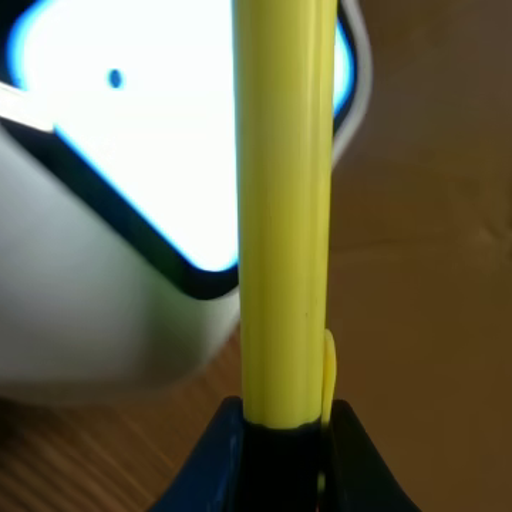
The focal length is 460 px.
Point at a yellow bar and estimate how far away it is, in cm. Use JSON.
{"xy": [283, 27], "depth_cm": 5.5}
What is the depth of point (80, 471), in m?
0.139
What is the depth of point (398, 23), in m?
0.164
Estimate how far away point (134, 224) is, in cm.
8.3
